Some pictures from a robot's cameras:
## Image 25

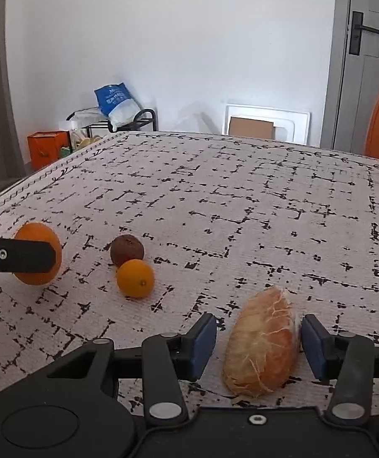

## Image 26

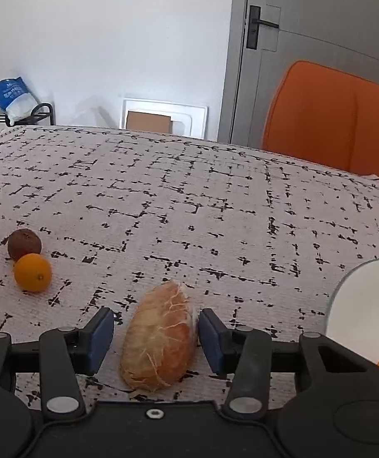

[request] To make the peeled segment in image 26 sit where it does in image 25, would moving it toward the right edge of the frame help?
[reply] Yes
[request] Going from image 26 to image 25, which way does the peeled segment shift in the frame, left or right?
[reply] Right
